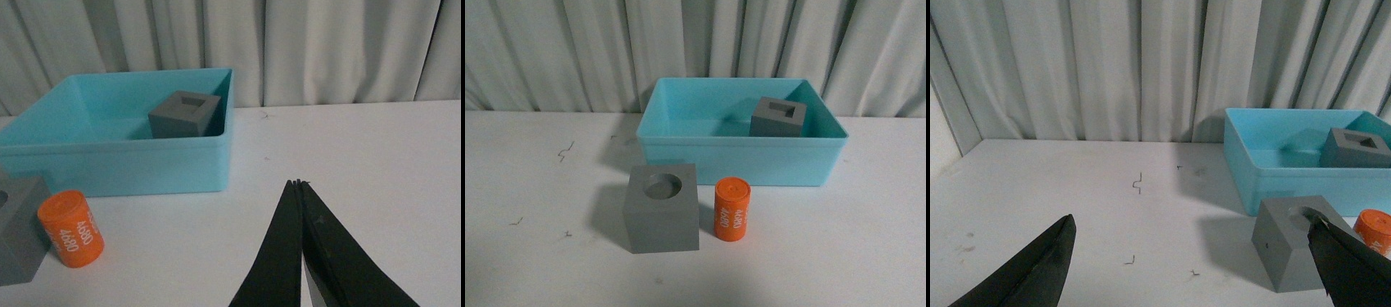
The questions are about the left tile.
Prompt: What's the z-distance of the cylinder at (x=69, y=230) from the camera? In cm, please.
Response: 34.9

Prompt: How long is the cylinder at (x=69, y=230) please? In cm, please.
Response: 9.3

